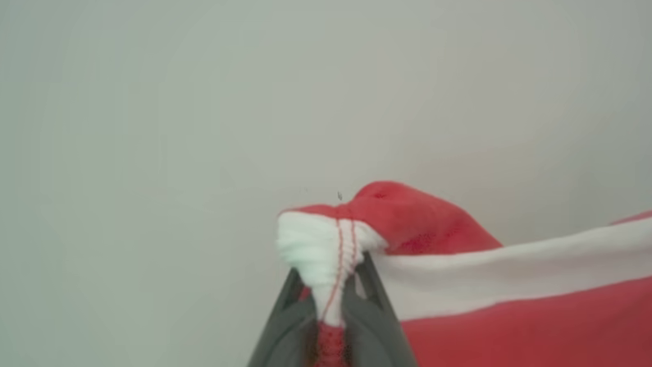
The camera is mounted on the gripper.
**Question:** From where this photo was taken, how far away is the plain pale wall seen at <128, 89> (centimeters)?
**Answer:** 29.6 cm.

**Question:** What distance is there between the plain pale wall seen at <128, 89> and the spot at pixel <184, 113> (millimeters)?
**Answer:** 41 mm.

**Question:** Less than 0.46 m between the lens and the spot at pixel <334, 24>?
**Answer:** Yes.

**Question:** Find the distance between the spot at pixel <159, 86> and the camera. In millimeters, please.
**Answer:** 301 mm.

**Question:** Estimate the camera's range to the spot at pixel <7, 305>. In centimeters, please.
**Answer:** 30.8 cm.

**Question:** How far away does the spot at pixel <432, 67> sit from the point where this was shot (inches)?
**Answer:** 14.3 in.

